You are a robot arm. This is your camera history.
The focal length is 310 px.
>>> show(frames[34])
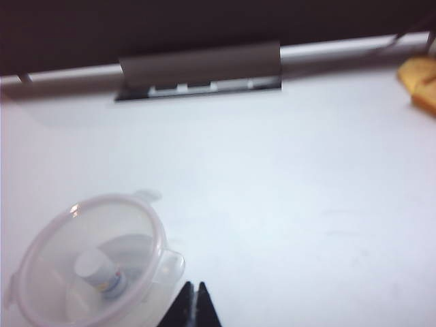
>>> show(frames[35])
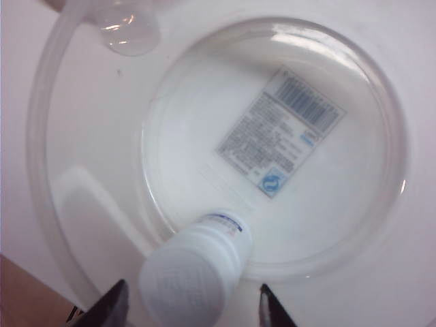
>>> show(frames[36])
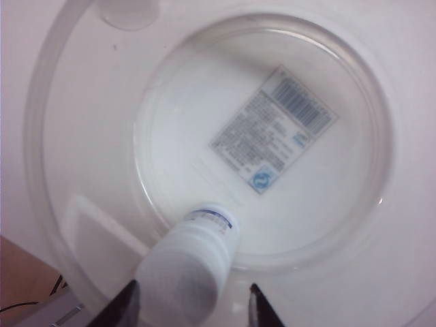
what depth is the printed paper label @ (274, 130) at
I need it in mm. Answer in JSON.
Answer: {"result_mm": 170}
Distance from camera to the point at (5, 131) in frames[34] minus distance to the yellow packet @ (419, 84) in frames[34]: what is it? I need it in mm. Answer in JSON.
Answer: {"result_mm": 148}
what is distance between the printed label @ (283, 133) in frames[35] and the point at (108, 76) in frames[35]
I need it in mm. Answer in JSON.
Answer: {"result_mm": 112}
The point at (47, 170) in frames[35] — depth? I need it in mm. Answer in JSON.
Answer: {"result_mm": 201}
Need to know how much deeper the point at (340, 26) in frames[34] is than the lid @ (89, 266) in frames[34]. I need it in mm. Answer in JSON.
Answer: {"result_mm": 314}
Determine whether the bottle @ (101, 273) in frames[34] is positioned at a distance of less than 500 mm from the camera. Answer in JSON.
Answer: {"result": true}
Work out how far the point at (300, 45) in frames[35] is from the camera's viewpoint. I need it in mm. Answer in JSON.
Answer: {"result_mm": 164}
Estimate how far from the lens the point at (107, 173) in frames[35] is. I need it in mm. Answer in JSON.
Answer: {"result_mm": 192}
